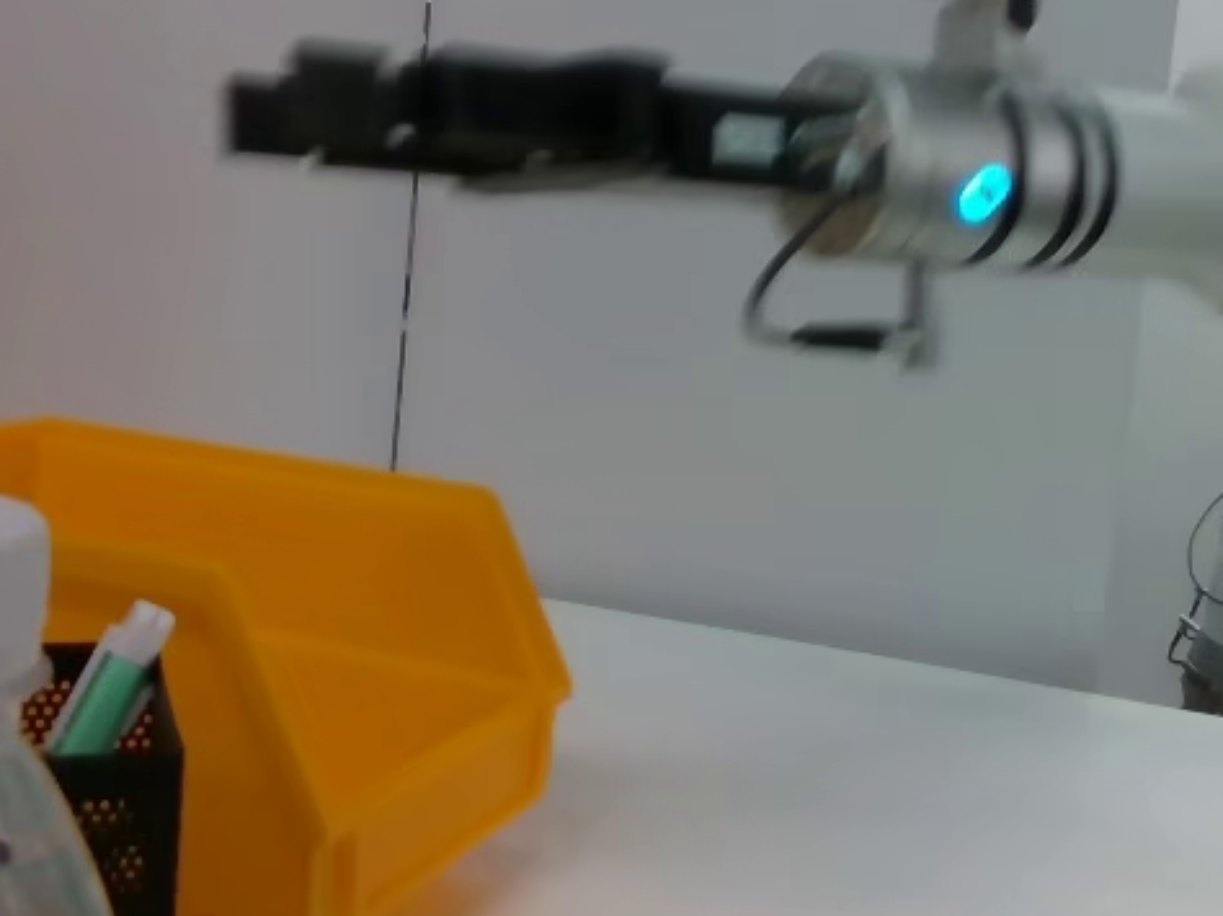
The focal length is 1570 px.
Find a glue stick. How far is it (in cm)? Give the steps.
Location: (112, 674)
Opposite edges: (83, 668), (147, 702)
Size in pixels = sqrt((147 - 83)**2 + (702 - 668)**2) = 72 px
Real size ~ 1.5 cm
Depth = focal length * real size / size in pixels = 1570 * 1.5 / 72 = 32.7 cm
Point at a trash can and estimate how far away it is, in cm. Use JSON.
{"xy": [339, 617], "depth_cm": 52.5}
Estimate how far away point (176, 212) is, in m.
0.85
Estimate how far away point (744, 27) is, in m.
0.83
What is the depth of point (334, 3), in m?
0.85
